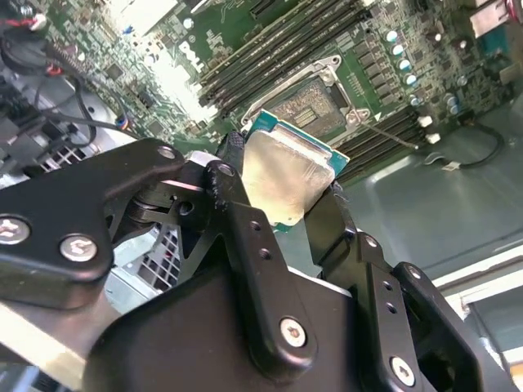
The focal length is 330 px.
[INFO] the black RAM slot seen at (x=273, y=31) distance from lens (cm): 25.6
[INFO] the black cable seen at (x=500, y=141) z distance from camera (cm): 25.9
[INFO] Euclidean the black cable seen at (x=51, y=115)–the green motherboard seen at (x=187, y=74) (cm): 12.5
